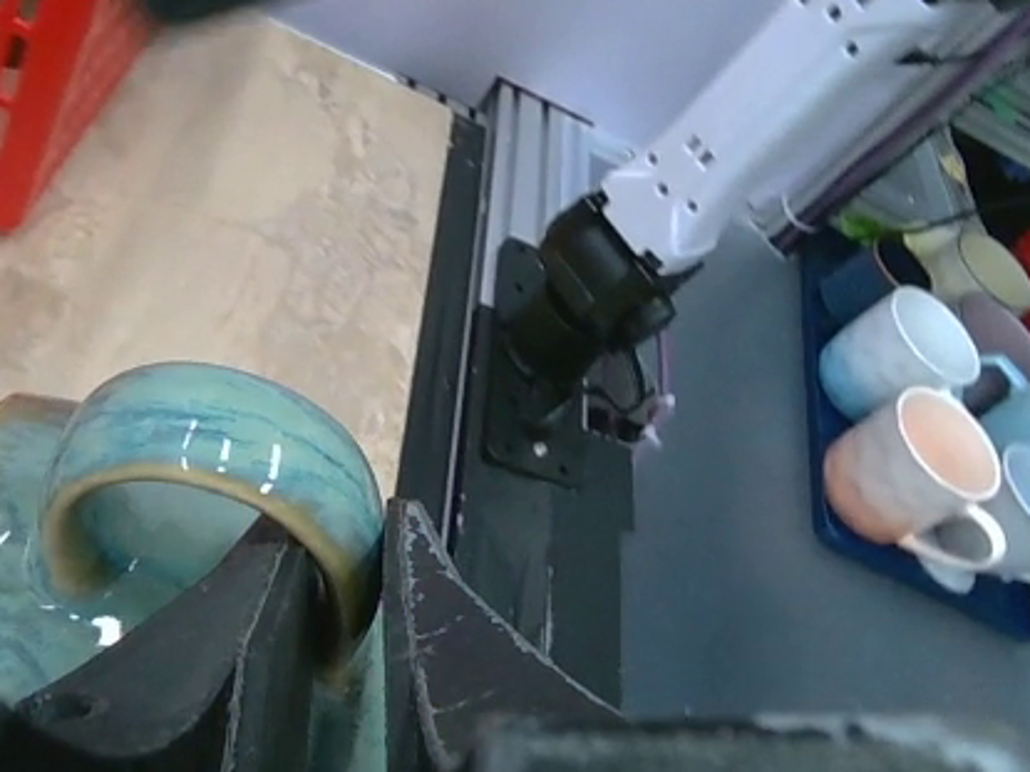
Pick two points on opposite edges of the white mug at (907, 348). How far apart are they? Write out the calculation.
True size: about 11.5 cm
Edge pixels: (824, 390), (959, 323)
Size in pixels = sqrt((959 - 824)^2 + (390 - 323)^2) = 151 px
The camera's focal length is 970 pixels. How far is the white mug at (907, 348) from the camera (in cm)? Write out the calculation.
Distance = focal length * true size / size in pixels = 970 * 11.5 / 151 = 73.9 cm
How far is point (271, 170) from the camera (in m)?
0.678
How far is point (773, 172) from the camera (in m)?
0.503
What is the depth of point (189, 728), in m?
0.063
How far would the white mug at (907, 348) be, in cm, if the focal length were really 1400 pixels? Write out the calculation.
Distance = focal length * true size / size in pixels = 1400 * 11.5 / 151 = 106.6 cm
